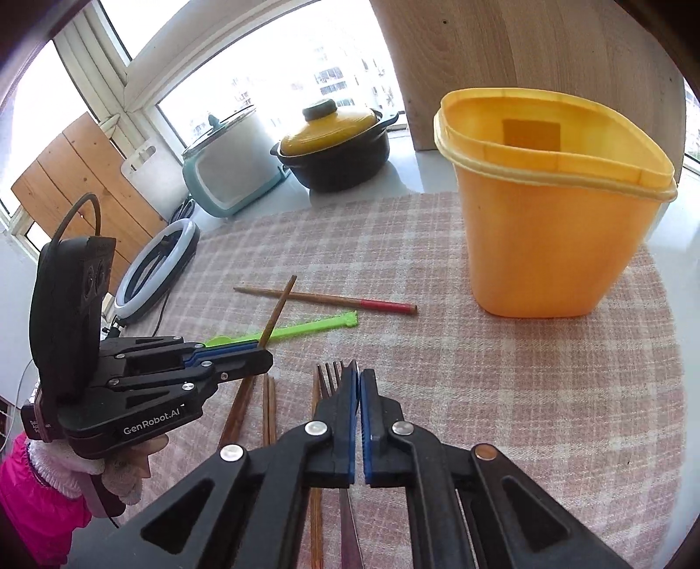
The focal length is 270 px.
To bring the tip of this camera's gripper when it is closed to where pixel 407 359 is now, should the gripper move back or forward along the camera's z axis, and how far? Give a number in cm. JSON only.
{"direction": "forward", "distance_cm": 6.9}

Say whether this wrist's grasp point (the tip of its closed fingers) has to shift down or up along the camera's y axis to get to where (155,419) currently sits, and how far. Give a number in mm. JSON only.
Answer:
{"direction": "down", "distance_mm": 18}

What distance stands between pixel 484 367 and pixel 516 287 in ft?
0.203

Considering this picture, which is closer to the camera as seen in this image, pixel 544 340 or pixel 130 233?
pixel 544 340

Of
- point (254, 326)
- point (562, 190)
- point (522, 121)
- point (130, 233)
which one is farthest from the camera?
point (130, 233)

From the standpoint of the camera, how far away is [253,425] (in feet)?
0.683

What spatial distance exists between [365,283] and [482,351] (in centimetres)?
12.2

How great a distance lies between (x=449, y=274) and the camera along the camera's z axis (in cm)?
22.6

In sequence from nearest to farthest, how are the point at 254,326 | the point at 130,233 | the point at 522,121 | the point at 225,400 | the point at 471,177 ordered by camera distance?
the point at 471,177 → the point at 522,121 → the point at 225,400 → the point at 254,326 → the point at 130,233

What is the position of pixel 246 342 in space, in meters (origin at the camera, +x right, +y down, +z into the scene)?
(-0.076, 0.028, 0.182)

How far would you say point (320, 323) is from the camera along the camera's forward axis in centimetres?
24.0

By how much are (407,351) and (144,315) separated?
0.458 m

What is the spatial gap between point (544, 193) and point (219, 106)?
698 millimetres

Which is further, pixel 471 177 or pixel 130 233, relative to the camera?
pixel 130 233

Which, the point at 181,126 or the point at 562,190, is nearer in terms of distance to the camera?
the point at 562,190

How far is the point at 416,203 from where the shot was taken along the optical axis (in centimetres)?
29.0

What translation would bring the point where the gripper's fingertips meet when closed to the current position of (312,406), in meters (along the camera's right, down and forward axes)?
(-0.032, 0.044, 0.072)

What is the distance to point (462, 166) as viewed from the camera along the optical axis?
0.098 m

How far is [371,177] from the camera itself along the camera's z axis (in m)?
0.355

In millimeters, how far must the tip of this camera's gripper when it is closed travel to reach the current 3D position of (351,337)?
97

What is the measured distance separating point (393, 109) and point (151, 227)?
632mm

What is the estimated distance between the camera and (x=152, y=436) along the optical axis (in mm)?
92

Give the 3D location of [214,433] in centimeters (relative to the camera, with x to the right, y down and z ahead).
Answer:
(-13.4, 12.5, 21.6)

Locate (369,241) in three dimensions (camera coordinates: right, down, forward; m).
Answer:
(0.019, -0.067, 0.280)

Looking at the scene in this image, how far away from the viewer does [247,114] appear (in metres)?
0.342

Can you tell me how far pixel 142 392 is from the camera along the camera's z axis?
3.94 inches

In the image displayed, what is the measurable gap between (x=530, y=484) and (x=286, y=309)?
0.251 meters
